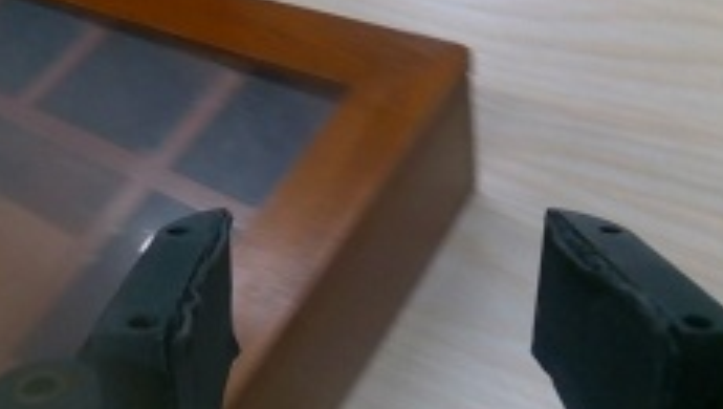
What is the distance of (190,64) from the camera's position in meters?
0.22

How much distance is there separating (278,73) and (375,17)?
10.1 centimetres

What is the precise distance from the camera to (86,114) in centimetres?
21.7

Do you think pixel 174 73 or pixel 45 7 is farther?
pixel 45 7

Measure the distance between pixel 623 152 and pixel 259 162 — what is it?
0.414ft

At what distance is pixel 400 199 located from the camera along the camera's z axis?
19.0 cm

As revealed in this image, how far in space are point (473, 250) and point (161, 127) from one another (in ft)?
0.35

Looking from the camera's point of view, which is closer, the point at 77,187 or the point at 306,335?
the point at 306,335

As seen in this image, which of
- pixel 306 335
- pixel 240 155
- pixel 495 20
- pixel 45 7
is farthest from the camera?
pixel 495 20

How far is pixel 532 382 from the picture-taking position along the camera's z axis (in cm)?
19.8

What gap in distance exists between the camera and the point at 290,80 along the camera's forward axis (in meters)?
0.21

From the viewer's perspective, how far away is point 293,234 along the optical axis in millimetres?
171

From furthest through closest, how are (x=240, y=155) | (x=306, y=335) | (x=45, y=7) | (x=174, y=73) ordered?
(x=45, y=7) > (x=174, y=73) > (x=240, y=155) > (x=306, y=335)

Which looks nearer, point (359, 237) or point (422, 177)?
point (359, 237)

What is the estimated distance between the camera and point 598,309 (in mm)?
84

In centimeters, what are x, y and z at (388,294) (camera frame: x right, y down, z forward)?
(0.8, 2.7, 20.5)

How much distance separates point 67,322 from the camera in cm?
17.3

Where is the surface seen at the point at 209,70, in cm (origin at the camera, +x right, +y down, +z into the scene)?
(-4.9, -4.3, 21.7)

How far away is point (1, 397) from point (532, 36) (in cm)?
24.8

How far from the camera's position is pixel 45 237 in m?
0.19

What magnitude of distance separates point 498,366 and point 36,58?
18.9 cm

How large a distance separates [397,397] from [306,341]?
47 mm

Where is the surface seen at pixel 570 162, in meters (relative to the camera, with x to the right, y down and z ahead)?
(0.071, -0.014, 0.239)
